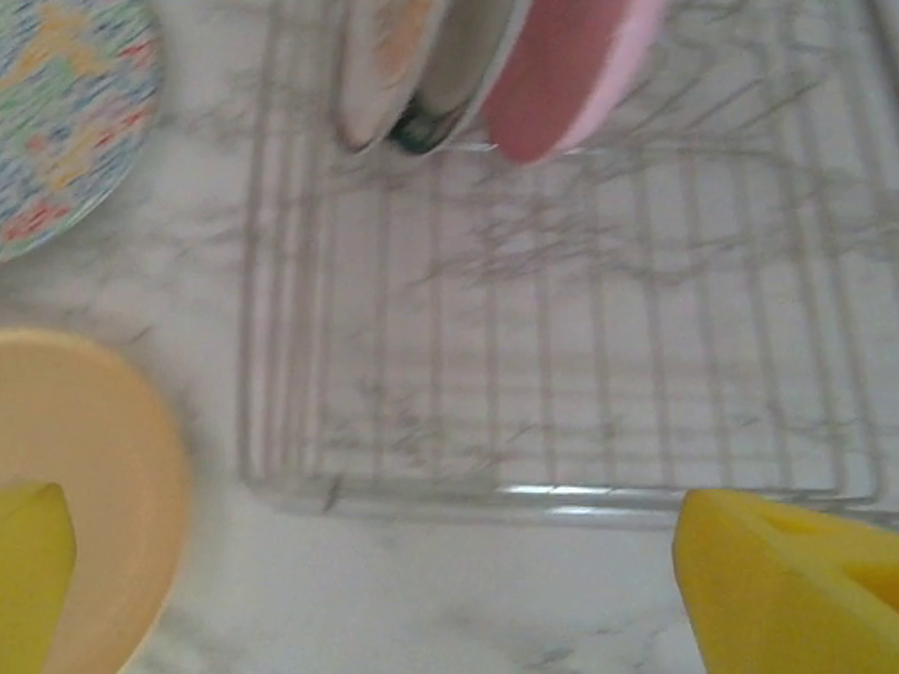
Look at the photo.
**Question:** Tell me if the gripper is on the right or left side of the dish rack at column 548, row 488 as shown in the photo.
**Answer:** left

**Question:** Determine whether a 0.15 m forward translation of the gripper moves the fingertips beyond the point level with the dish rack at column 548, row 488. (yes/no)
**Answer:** no

